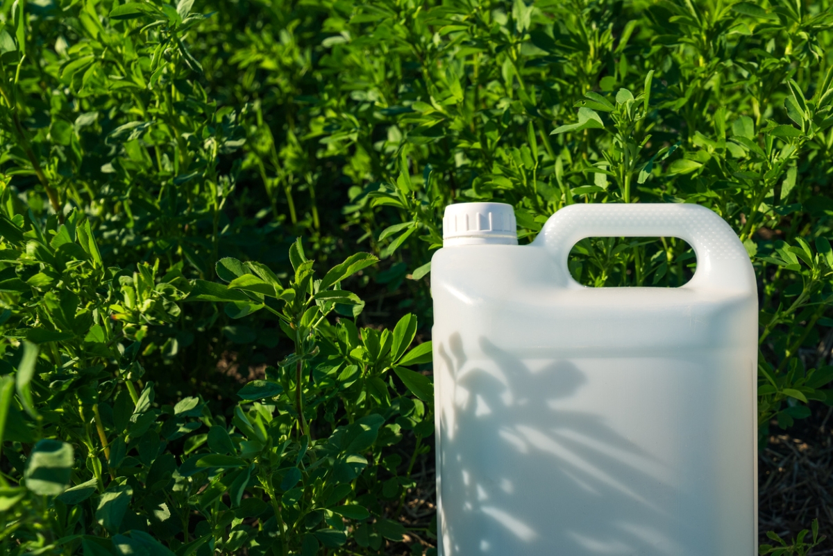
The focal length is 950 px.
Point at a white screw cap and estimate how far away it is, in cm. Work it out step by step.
Pixel: (479, 224)
Edges: (442, 224), (516, 224)
Size in pixels = 516 - 442 = 74 px
Real size ≈ 4.3 cm
Distance = focal length * real size / size in pixels = 950 * 4.3 / 74 = 55.2 cm
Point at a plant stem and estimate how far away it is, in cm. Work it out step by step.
Pixel: (299, 398)
Edges: (297, 362), (303, 435)
Size in pixels = sqrt((303 - 297)^2 + (435 - 362)^2) = 73 px
Real size ≈ 4.1 cm
Distance = focal length * real size / size in pixels = 950 * 4.1 / 73 = 53.4 cm
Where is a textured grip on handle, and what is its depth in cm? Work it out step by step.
Pixel: (654, 222)
Edges: (546, 221), (748, 256)
Size in pixels = sqrt((748 - 546)^2 + (256 - 221)^2) = 205 px
Real size ≈ 12.0 cm
Distance = focal length * real size / size in pixels = 950 * 12.0 / 205 = 55.6 cm
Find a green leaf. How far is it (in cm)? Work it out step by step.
Pixel: (26, 377)
Edges: (26, 412), (28, 342)
Size in pixels = sqrt((28 - 26)^2 + (412 - 342)^2) = 70 px
Real size ≈ 2.9 cm
Distance = focal length * real size / size in pixels = 950 * 2.9 / 70 = 39.4 cm
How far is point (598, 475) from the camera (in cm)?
53.0
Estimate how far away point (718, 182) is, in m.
0.599
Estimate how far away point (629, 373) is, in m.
0.527
